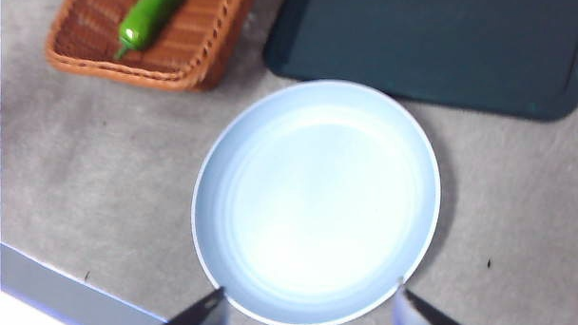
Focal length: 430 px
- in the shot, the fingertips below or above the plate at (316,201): Below.
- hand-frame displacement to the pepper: Left by 15cm / up by 11cm / forward by 35cm.
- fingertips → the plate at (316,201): 22cm.
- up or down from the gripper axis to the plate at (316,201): Down.
